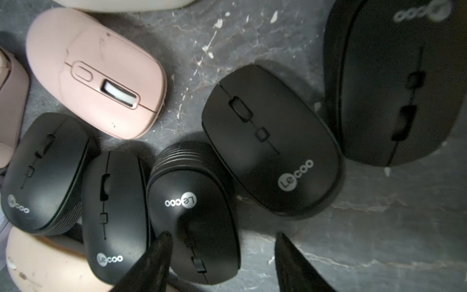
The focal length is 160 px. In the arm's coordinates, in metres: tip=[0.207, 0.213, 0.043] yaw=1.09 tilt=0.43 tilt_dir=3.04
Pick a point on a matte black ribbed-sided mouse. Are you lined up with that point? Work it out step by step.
Matte black ribbed-sided mouse: at (194, 209)
Spot straight below the gripper: (228, 229)
Error right in the image ~ -0.019 m
Error up in the image ~ 0.014 m
Image right, in the arm's axes = (cos(yaw), sin(yaw)) = (cos(1.09), sin(1.09)) = (0.462, 0.887)
Image up, in the arm's axes = (-sin(yaw), cos(yaw)) = (-0.887, 0.462)
Move = error right * image right + error up * image up = -0.019 * (0.462, 0.887) + 0.014 * (-0.887, 0.462) = (-0.021, -0.010) m
Target = tip + move = (0.207, 0.213) + (-0.021, -0.010) = (0.186, 0.203) m
Distance to move = sqrt((-0.021)**2 + (-0.010)**2) = 0.023 m
Lined up (within 0.02 m)? 0.023 >= 0.02, so no
